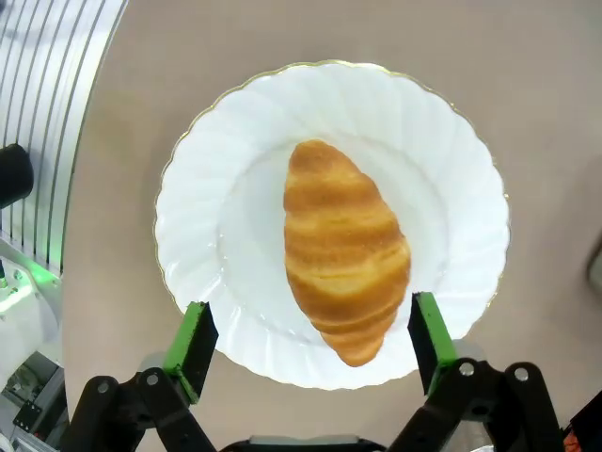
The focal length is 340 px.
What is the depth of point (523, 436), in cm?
6.1
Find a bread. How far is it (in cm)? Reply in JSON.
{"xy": [345, 245], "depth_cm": 16.3}
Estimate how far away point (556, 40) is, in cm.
14.5
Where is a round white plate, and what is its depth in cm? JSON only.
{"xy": [220, 212], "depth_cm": 19.9}
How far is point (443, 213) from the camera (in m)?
0.187
